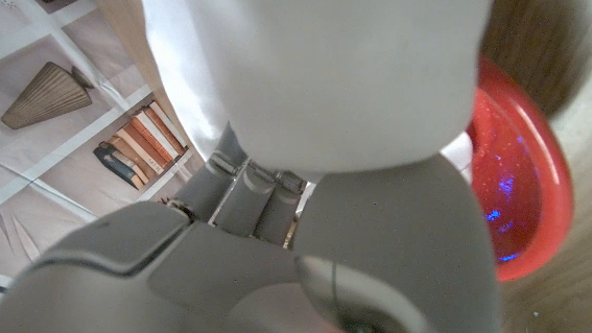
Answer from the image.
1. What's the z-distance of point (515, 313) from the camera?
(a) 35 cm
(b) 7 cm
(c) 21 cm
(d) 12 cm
(c) 21 cm
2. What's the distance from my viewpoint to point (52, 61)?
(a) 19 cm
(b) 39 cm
(b) 39 cm
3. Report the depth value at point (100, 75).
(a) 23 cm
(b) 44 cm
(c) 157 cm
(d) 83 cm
(b) 44 cm
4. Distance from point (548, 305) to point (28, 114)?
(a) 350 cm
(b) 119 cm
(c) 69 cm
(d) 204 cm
(c) 69 cm
